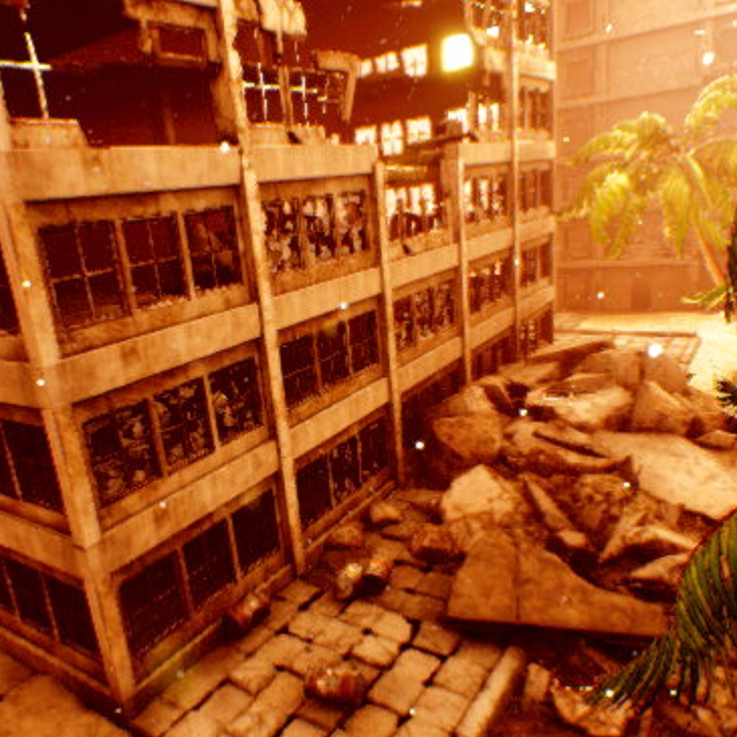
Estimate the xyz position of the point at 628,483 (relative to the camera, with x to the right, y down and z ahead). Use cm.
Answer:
(631, 290, 1662)

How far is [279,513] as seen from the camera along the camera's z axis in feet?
47.0

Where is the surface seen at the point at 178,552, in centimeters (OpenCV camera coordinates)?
(-361, 350, 1171)

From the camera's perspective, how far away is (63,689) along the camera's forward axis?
424 inches

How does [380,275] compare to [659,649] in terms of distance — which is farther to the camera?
[380,275]

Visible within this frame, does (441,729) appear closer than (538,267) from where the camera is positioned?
Yes

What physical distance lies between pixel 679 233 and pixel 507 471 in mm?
12855

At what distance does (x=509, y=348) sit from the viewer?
26.5m

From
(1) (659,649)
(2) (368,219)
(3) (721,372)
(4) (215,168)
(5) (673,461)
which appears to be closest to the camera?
(1) (659,649)

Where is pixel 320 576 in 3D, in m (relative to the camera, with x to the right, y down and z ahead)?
(-1.19, 4.96, 15.00)

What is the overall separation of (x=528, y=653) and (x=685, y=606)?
10.2 meters

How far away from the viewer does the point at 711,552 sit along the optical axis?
2.87m

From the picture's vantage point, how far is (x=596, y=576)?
509 inches

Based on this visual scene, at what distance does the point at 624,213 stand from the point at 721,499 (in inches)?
516

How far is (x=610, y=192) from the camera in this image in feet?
83.7

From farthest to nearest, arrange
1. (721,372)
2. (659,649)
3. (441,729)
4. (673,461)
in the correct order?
(721,372), (673,461), (441,729), (659,649)

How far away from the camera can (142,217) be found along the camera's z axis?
34.9 feet

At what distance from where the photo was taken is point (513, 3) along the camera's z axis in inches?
933

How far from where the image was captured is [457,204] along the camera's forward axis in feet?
68.9

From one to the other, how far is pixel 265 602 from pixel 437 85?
2155 cm

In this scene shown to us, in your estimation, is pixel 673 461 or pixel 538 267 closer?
pixel 673 461

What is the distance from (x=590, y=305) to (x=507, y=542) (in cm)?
3220

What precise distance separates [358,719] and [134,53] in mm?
27258
